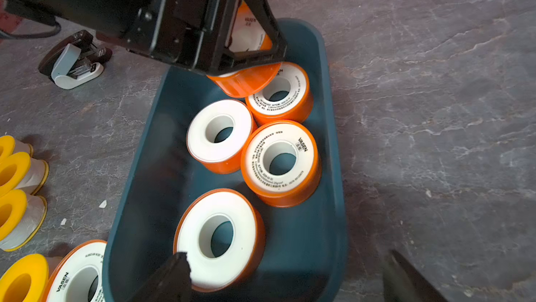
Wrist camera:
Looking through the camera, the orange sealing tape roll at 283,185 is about 0.202m away.
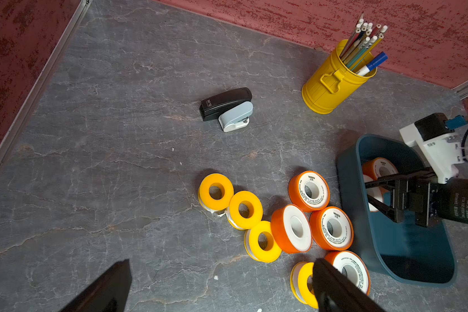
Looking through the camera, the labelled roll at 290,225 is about 0.299m away.
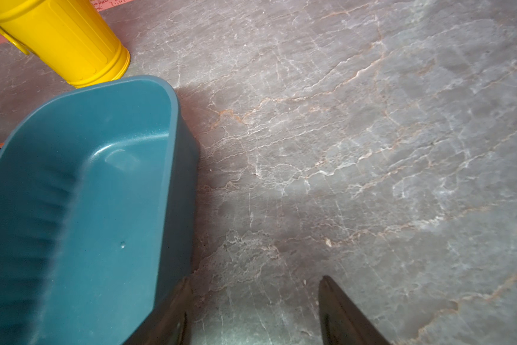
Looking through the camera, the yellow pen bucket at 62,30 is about 0.223m away.
